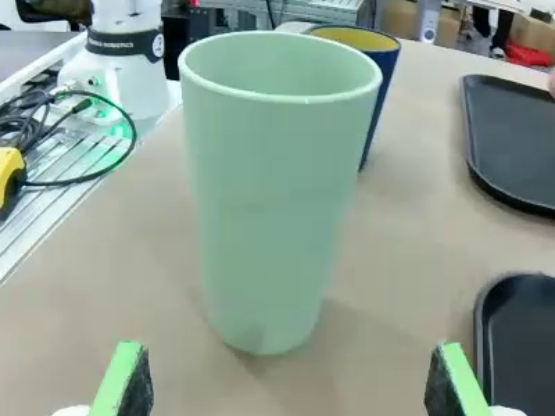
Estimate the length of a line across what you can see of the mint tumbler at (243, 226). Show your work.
True size: about 16.6 cm
Edges: (218, 332), (289, 33)
Size in the image = sqrt((289 - 218)^2 + (332 - 33)^2) = 307 px
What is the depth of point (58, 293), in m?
0.299
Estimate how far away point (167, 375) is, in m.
0.259
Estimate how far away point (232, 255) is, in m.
0.229
